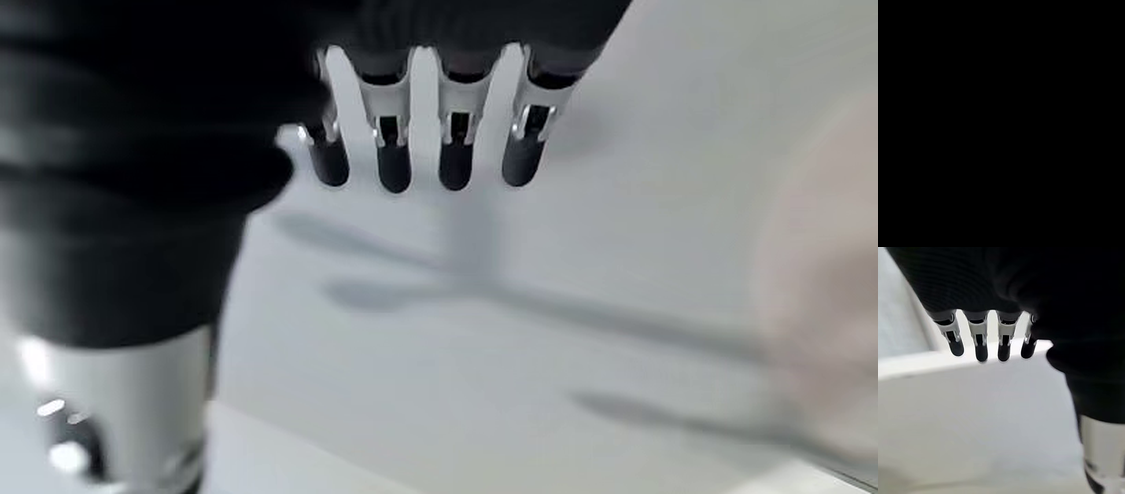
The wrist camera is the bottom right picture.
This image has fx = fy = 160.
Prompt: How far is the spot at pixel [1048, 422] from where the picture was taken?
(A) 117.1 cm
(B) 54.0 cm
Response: B

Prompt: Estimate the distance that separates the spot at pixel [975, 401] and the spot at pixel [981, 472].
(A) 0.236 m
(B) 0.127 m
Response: A

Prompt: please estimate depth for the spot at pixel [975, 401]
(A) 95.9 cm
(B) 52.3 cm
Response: B

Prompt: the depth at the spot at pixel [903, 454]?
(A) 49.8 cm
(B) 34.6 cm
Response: A

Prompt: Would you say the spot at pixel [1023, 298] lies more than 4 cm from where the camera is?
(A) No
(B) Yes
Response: B

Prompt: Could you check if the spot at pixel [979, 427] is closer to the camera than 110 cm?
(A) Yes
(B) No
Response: A

